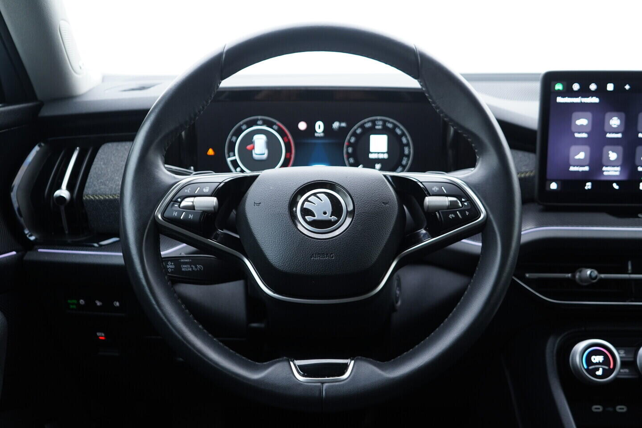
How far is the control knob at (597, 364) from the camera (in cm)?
68.1
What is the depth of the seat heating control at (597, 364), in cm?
68.1
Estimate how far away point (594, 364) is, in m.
0.670
